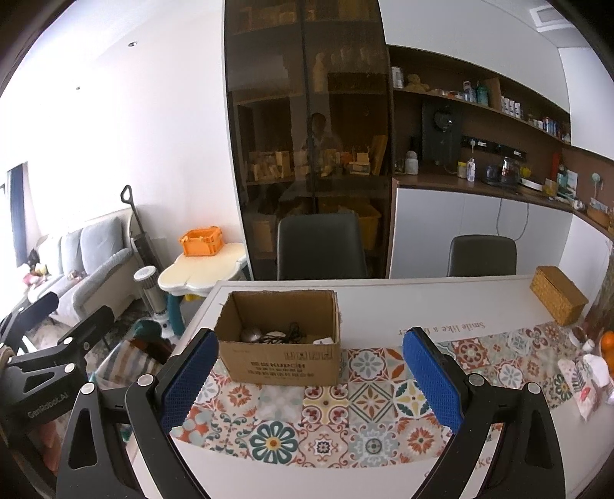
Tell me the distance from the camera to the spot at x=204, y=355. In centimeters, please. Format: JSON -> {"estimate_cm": 9.4}
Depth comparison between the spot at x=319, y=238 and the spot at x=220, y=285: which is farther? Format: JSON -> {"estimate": "spot at x=319, y=238"}
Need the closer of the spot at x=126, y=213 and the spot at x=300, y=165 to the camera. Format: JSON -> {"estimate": "spot at x=300, y=165"}
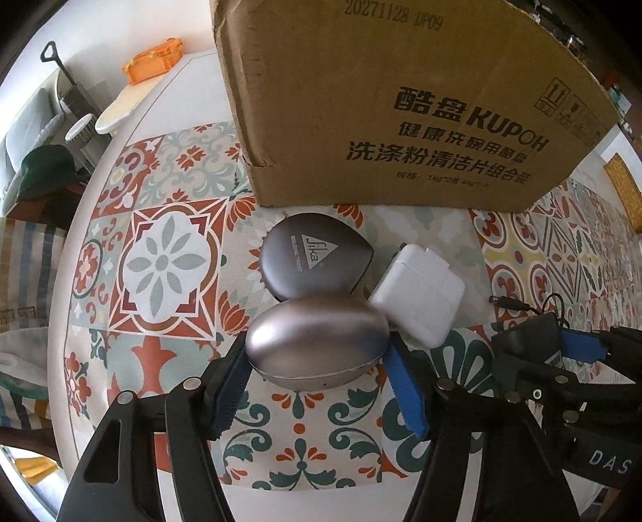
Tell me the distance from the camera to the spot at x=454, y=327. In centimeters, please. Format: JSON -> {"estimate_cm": 13.4}
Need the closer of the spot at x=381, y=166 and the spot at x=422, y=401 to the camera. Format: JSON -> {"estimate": "spot at x=422, y=401"}
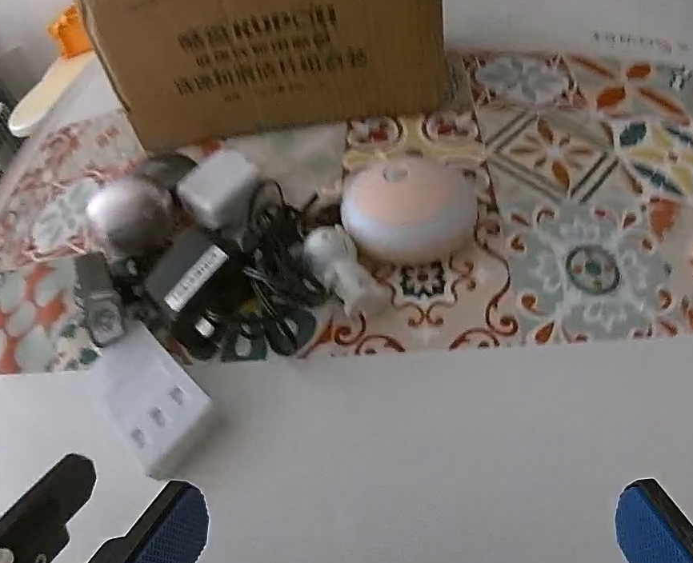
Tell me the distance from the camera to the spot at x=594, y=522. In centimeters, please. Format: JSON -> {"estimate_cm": 16.3}
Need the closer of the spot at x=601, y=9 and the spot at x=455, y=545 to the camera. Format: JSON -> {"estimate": "spot at x=455, y=545"}
